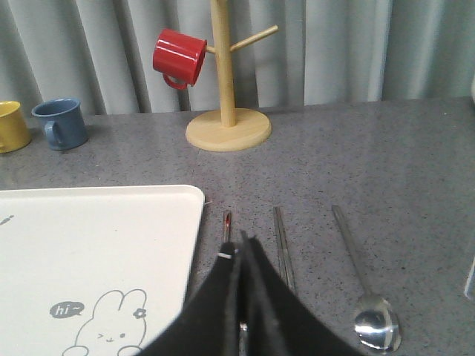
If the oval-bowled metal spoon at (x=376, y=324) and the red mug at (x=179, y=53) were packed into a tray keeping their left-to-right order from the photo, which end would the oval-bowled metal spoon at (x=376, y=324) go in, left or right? right
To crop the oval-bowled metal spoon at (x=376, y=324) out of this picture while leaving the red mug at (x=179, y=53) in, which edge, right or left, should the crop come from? right
